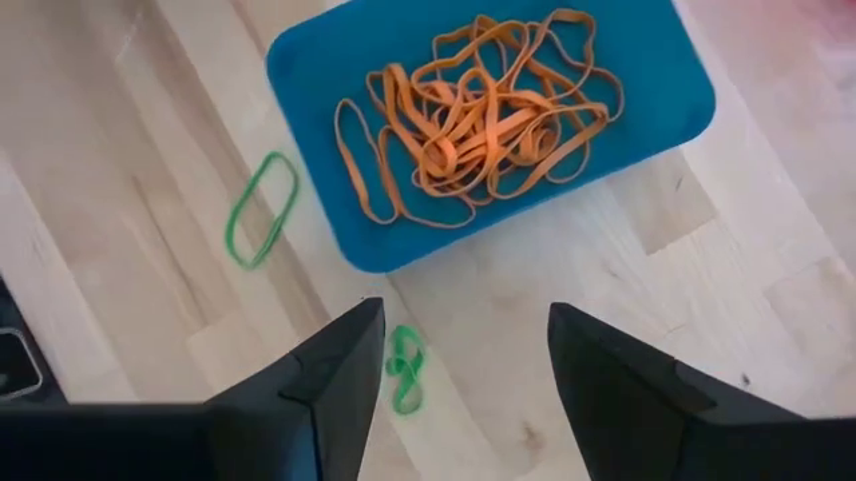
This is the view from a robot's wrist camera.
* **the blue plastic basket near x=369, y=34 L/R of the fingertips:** Left.
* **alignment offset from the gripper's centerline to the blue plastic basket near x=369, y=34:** Left: 43 millimetres, up: 79 millimetres.
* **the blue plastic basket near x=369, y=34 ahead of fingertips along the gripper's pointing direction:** 160 millimetres.
